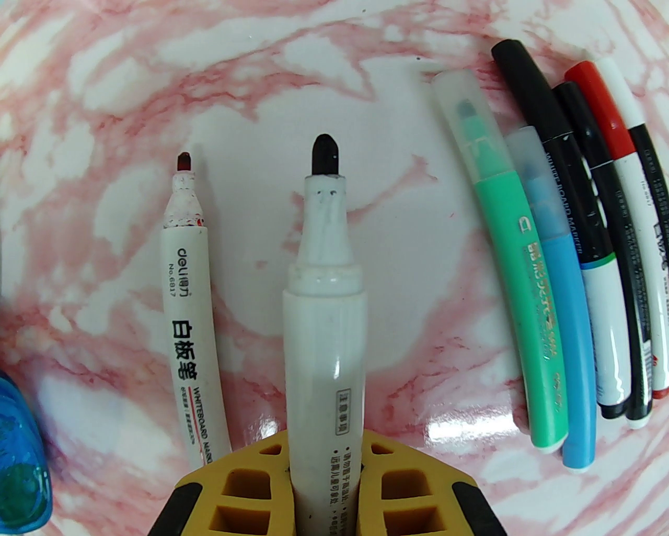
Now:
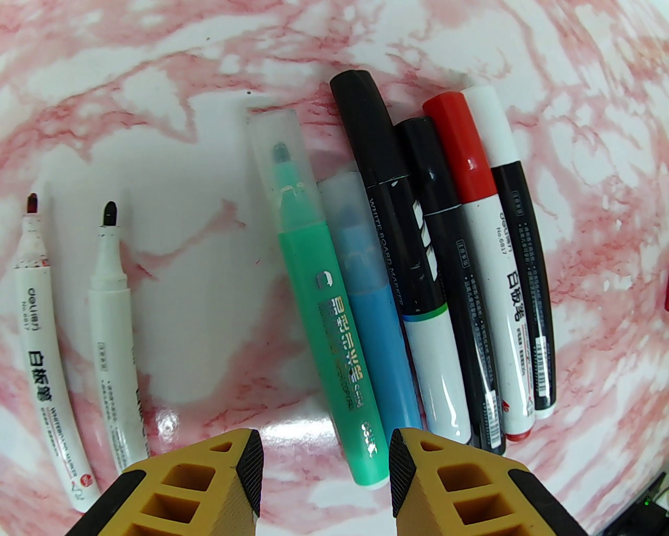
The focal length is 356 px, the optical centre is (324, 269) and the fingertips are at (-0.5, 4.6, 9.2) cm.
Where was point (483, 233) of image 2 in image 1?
[631, 187]
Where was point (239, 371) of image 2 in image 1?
[434, 331]
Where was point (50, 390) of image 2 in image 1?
[196, 366]
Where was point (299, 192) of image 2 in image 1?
[491, 143]
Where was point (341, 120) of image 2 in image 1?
[506, 85]
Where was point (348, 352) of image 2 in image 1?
[546, 297]
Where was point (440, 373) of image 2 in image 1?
[610, 323]
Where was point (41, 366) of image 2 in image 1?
[187, 338]
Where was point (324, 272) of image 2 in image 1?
[523, 217]
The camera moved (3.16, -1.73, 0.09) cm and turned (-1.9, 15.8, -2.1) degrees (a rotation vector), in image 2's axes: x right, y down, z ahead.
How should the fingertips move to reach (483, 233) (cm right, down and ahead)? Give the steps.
Match in image 1: (631, 187)
Lens distortion: too large to triangulate
Depth by eye ~ 10.9 cm
Right of the camera ~ 5.3 cm
Down from the camera ~ -1.2 cm
From the fingertips = (right, down, depth) - fingertips = (5.3, -1.2, 10.9) - (-0.5, 4.6, 9.2) = (5.8, -5.8, 1.7) cm
Would the fingertips close on that exact spot? no
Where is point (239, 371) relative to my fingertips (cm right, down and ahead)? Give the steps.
Match in image 1: (434, 331)
Lens distortion: too large to triangulate
Depth by eye ~ 11.2 cm
Right of the camera ~ -2.8 cm
Down from the camera ~ 3.4 cm
From the fingertips = (right, down, depth) - fingertips = (-2.8, 3.4, 11.2) - (-0.5, 4.6, 9.2) = (-2.3, -1.2, 2.0) cm
Would the fingertips close on that exact spot? no
